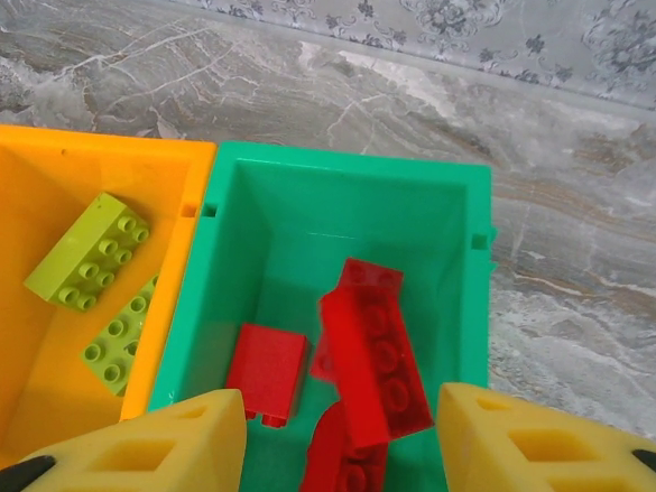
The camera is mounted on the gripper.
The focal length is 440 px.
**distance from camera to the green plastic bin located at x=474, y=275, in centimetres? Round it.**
17 centimetres.

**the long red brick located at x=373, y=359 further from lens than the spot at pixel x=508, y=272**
No.

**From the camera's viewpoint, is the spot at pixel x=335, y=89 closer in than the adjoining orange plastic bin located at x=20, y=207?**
No.

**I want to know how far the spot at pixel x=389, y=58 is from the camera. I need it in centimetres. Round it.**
30 centimetres.

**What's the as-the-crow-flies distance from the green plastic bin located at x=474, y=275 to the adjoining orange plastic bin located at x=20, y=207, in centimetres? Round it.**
23 centimetres.

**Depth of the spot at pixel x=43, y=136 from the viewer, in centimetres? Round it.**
21 centimetres.

